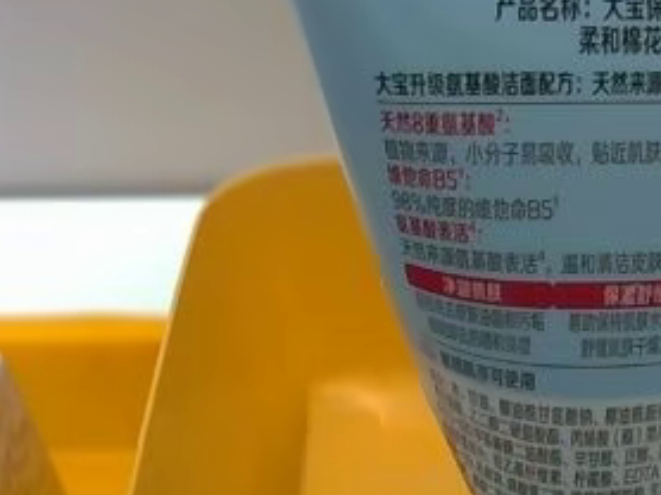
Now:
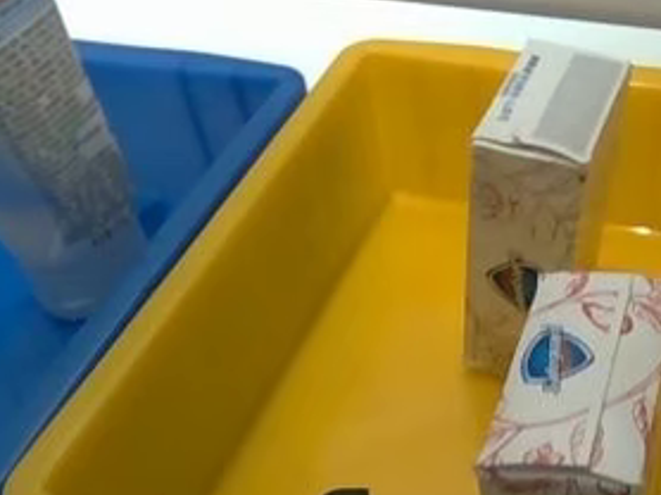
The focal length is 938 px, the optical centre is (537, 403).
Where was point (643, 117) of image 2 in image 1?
[85, 365]
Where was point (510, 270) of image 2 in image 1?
out of view
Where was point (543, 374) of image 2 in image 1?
out of view
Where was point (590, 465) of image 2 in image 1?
out of view
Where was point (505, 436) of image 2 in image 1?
out of view
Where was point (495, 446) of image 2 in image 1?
out of view
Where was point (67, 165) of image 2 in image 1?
out of view
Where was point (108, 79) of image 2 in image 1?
out of view
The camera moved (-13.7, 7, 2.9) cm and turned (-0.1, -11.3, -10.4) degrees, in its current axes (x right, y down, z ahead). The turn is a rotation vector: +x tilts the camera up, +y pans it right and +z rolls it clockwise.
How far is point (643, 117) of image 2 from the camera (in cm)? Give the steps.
Match in image 1: (85, 365)
Lens distortion: small
Without the rotation = (85, 365) rotated by (0.1, 11.3, 10.4) degrees = (308, 307)
Shift in x = 308 - 643 = -335 px
Pixels from centre = 308 - 537 = -229 px
Depth = (focal length * move right - pixels from centre * move ahead) / shift = (938 * (-13.7) - (-229) * 2.9) / (-335) = (-12850.6 - (-664.1)) / (-335) = -12186.5 / (-335) = 36.4 cm
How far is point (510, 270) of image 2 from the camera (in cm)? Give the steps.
Match in image 1: out of view, so can't triangulate
Depth by eye: about 29.9 cm
